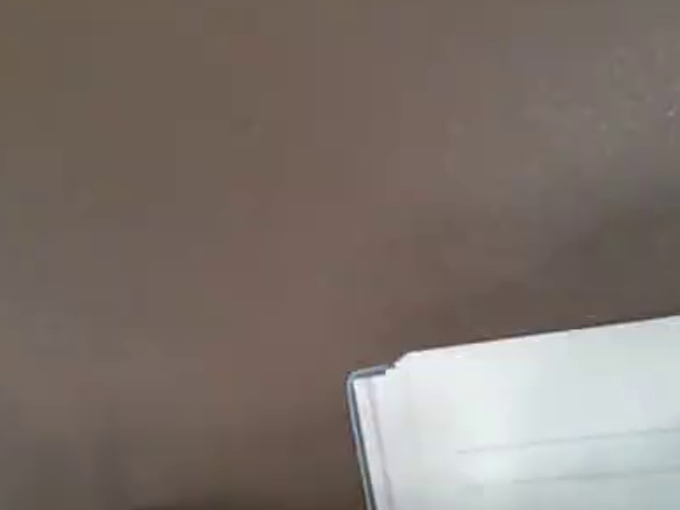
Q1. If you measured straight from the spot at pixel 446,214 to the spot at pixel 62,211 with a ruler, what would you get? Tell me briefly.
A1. approx 3in

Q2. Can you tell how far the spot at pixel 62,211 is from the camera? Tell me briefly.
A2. Depth: 6in.

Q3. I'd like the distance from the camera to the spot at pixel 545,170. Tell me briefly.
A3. About 6in from the camera.

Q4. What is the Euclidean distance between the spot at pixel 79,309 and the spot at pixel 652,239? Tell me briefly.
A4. Around 5in.

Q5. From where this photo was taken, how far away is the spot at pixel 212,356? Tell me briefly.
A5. Depth: 6in.

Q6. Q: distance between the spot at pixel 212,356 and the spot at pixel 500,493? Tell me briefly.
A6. It comes to 3in.

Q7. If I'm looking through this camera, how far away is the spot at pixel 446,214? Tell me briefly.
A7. Roughly 6in.

